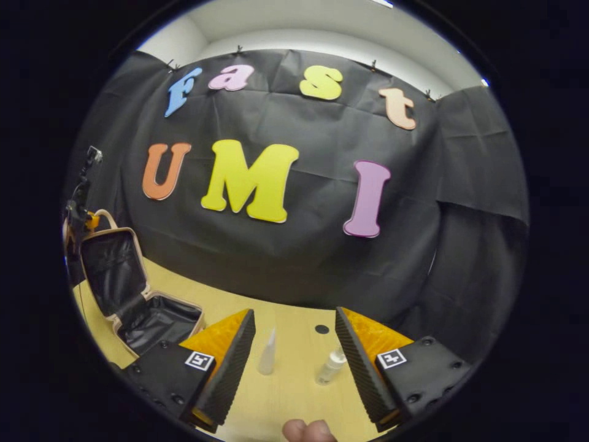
[request] The slim bottle @ (267, 353) and the spot at (183, 211): which is further from the camera?
[reply] The spot at (183, 211).
[request] What's the straight distance from the slim bottle @ (267, 353) over to the spot at (230, 261) (centimeters)?
[reply] Around 49.9 cm.
[request] From where this photo was taken, how far away is the spot at (148, 261) (centimeters)?
[reply] Around 83.9 cm.
[request] Please report the distance between the lens and the spot at (387, 301). (Unit: centimeters)
[reply] Around 79.2 cm.
[request] So is the spot at (350, 159) further from the camera than 100 cm, would you say?
[reply] Nope.
[request] What's the distance from my viewpoint to the spot at (311, 287) (centimeters)?
[reply] Around 77.9 cm.
[request] Estimate the real-world distance between the spot at (311, 287) and the spot at (342, 184). (Unit: centimeters)
[reply] Around 47.4 cm.
[request] What is the depth value of the spot at (342, 184) (centimeters)?
[reply] Around 71.6 cm.
